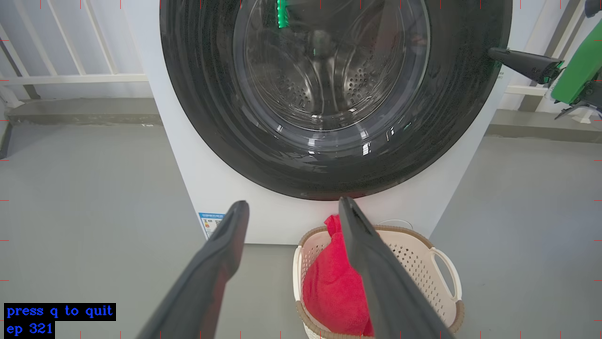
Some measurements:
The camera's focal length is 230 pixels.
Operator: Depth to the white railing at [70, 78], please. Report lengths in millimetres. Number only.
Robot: 1056
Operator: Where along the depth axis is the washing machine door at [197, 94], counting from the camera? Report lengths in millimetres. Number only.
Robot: 327
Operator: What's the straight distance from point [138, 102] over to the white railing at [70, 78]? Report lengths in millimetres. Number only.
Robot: 322
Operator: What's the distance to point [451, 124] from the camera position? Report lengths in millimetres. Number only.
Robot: 336
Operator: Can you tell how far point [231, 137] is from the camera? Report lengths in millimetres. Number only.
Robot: 369
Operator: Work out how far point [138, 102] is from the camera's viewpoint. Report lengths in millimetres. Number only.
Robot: 1144
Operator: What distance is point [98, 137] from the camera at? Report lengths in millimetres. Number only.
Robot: 1006
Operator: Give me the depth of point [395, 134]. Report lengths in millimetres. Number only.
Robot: 375
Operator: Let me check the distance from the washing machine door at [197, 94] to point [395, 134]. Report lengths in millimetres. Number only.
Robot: 309
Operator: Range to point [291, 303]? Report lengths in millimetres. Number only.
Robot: 470
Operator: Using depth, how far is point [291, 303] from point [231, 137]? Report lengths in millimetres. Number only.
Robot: 357
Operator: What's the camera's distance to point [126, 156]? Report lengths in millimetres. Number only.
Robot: 889
